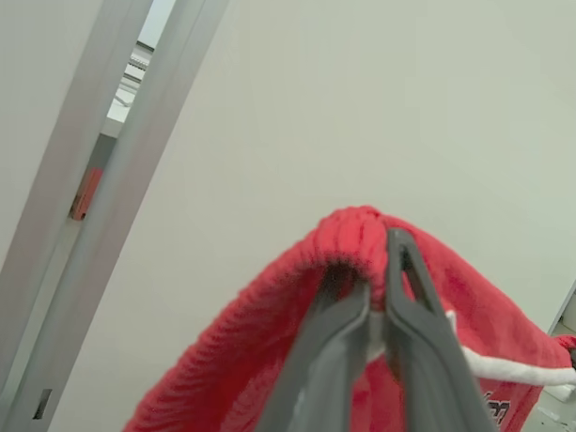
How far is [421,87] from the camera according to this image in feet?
1.755

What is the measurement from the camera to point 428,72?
1.748ft

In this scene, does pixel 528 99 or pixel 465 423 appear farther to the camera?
pixel 528 99

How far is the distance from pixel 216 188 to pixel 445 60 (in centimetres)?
31.9

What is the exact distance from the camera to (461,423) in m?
0.059

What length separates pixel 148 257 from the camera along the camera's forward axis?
457 mm

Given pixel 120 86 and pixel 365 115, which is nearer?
pixel 120 86

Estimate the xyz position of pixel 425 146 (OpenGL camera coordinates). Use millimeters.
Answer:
(179, 91, -573)

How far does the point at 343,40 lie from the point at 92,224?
29.5cm

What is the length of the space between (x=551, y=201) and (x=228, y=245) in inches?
24.80

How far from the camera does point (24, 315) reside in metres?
0.427

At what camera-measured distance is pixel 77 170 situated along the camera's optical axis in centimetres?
40.2

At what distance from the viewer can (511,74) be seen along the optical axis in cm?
60.7

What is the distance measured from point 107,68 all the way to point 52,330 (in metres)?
0.238

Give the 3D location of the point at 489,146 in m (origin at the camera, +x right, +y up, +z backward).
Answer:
(0.299, 0.106, -0.642)

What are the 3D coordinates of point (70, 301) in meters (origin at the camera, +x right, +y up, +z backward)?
(-0.193, -0.077, -0.443)

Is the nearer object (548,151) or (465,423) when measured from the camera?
(465,423)

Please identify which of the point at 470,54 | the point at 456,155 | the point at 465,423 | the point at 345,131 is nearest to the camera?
the point at 465,423

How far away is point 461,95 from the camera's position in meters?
0.574

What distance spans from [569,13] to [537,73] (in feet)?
0.325

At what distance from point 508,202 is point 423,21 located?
1.205 ft

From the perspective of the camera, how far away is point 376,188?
55.9 centimetres

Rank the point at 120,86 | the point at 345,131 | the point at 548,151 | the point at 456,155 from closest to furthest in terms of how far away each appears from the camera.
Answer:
the point at 120,86, the point at 345,131, the point at 456,155, the point at 548,151
